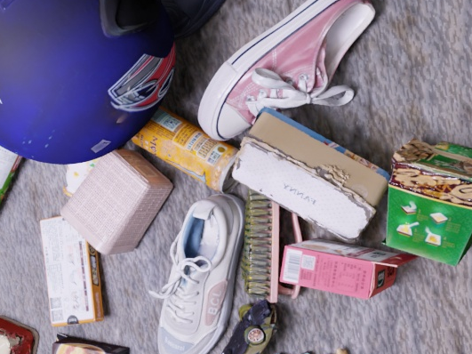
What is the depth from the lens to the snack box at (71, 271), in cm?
113.4
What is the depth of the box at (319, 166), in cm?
92.2
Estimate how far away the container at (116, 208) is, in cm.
106.2
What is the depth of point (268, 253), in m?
0.959
